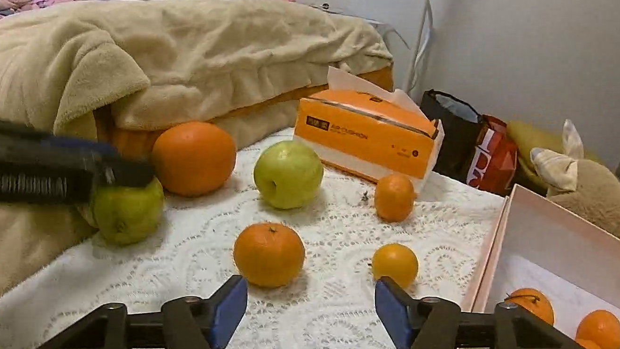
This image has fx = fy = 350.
For a viewer looking at a mirror reflection of this photo, which item sits on the right-hand side, the tangerine located at x=267, y=253 or the plush toy?
The tangerine
If the arm adds an item to the left end of the row formed by the plush toy and the tangerine located at x=267, y=253, which one does it go next to, the tangerine located at x=267, y=253 or the plush toy?
The tangerine
Say the pink box located at x=541, y=247 is blown leftward. Does it drift toward the middle or the edge of the image?
The middle
